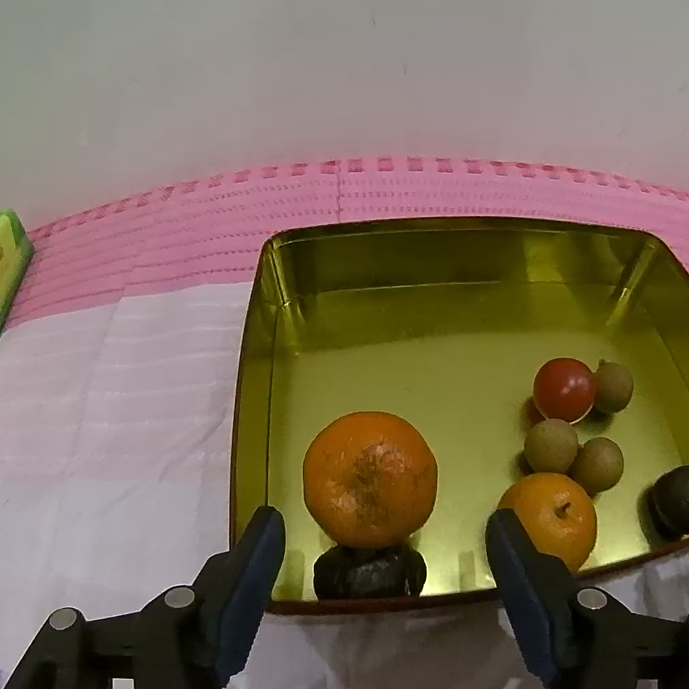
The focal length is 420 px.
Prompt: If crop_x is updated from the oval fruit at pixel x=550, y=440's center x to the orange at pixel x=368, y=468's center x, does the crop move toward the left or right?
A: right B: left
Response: B

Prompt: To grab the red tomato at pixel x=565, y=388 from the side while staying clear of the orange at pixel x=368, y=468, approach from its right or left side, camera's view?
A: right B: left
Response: A

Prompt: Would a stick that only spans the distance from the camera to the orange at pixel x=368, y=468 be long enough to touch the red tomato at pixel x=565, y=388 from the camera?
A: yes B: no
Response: B

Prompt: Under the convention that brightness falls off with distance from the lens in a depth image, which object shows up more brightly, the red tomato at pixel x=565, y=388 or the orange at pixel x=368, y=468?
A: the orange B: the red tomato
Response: A

